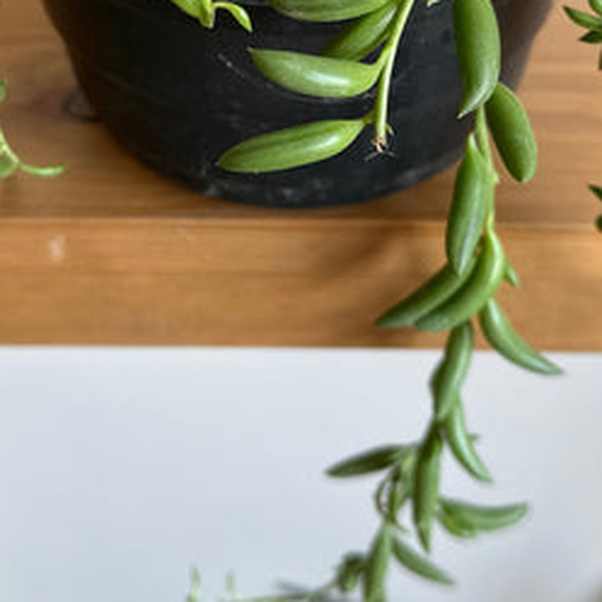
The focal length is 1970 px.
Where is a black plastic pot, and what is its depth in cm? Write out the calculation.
Pixel: (216, 68)
Opposite edges: (61, 35), (525, 54)
Size in the image = √((525 - 61)² + (54 - 35)²) = 464 px
Real size ≈ 14.7 cm
Distance = focal length × real size / size in the image = 1970 × 14.7 / 464 = 62.4 cm
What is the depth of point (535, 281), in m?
0.676
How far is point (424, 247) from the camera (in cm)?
67.0
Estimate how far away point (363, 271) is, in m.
0.672
